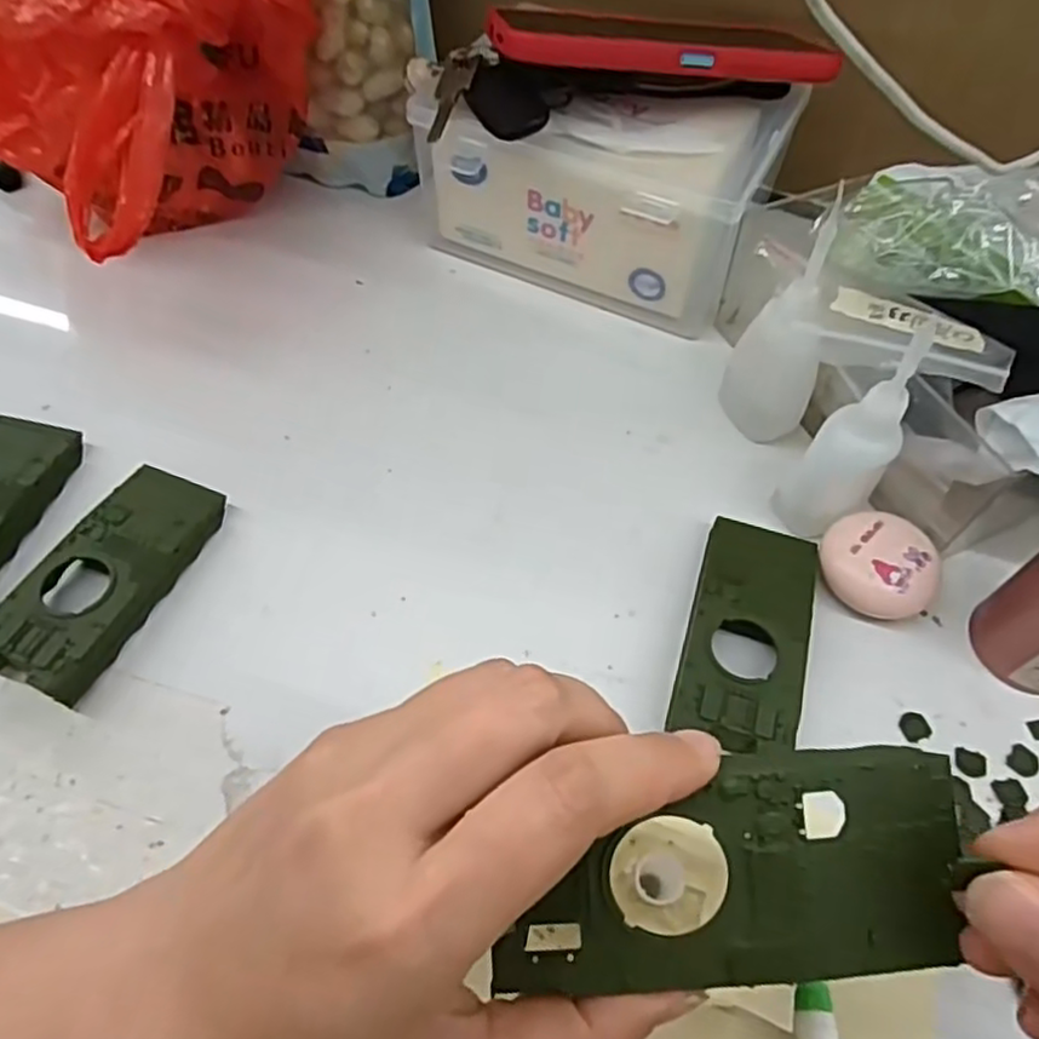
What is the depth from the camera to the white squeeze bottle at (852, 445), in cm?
30.9
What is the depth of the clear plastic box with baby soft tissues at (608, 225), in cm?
42.7
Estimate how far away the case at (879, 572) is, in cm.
32.8
